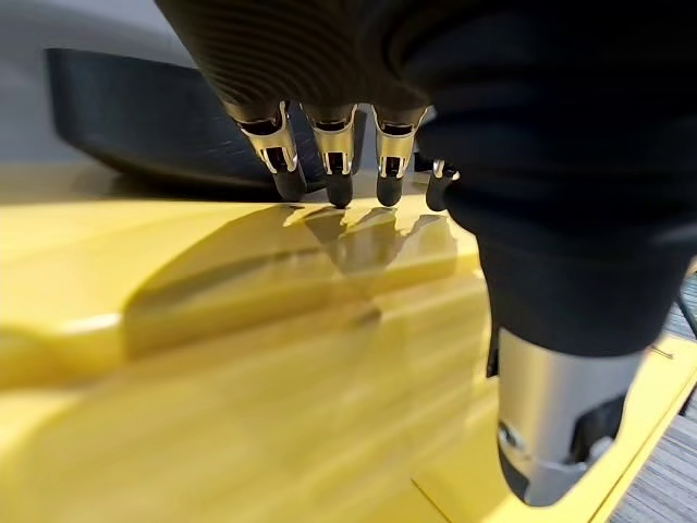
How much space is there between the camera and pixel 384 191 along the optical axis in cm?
18.6

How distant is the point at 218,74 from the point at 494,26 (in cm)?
7.3

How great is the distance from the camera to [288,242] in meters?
0.126

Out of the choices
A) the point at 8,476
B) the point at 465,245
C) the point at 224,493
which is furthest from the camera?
the point at 465,245

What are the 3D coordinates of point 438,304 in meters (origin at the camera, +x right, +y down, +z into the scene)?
(0.029, 0.008, 0.118)

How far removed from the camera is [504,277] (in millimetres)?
63

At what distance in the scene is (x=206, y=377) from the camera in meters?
0.082

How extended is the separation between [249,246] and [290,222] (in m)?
0.046

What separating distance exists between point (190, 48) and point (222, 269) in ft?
0.177

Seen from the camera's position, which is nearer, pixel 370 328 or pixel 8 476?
pixel 8 476

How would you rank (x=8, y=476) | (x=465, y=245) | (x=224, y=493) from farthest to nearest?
(x=465, y=245)
(x=224, y=493)
(x=8, y=476)

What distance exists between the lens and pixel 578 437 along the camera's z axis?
69mm

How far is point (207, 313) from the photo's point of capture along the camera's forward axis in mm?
78

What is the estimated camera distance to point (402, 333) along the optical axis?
0.373 ft

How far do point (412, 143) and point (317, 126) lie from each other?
0.043 meters

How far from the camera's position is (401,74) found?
6.1 cm

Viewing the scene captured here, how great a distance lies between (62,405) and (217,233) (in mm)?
78

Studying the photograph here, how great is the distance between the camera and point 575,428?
0.225 feet

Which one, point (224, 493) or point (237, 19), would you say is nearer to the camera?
point (237, 19)

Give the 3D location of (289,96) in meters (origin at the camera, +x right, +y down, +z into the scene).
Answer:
(-0.018, -0.051, 0.094)

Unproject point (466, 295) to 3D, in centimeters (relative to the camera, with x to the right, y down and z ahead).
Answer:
(4.1, 0.5, 12.6)

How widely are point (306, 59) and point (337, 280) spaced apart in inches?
2.10

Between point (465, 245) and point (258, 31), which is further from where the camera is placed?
point (465, 245)
